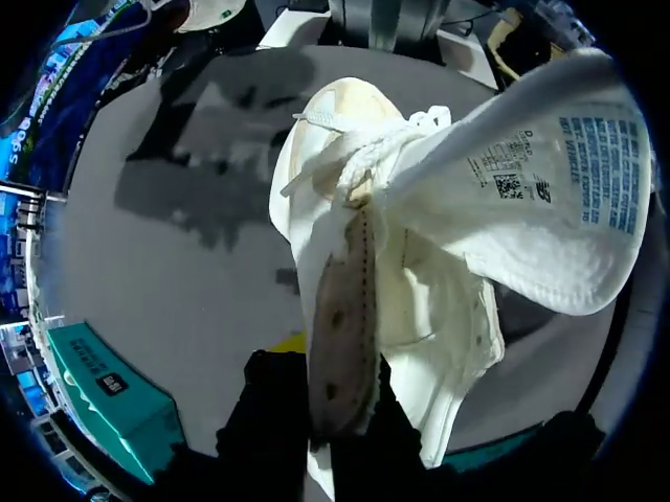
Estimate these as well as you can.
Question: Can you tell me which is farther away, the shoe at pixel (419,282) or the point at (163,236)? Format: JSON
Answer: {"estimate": "point at (163,236)"}

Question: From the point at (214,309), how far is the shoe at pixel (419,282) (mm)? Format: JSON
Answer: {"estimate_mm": 228}

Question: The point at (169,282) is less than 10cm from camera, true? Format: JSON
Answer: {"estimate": false}

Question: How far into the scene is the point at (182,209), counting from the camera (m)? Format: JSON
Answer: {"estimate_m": 0.243}

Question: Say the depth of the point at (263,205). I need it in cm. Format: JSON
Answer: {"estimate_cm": 23.4}

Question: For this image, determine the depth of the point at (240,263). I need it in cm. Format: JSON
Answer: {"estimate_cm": 23.5}

